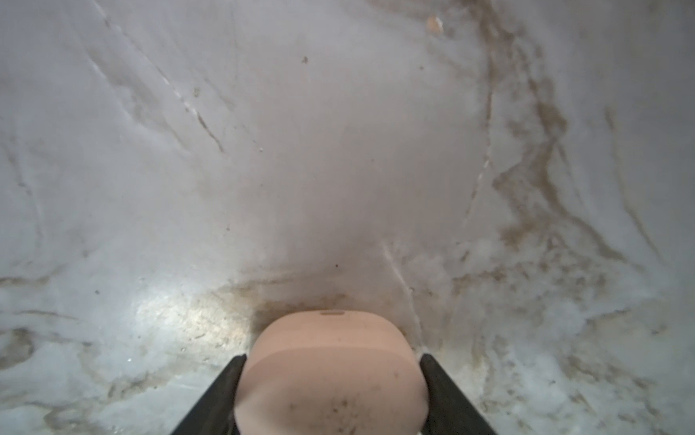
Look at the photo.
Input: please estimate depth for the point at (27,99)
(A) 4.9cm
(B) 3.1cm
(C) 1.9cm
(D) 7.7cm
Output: (D)
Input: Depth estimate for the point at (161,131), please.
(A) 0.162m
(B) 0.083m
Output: (B)
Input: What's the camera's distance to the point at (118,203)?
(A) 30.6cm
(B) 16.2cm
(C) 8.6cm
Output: (C)
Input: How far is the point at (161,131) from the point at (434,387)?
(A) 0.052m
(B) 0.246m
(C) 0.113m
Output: (C)
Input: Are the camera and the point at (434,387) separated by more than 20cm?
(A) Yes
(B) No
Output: (B)
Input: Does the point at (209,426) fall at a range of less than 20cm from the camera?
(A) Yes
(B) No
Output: (A)
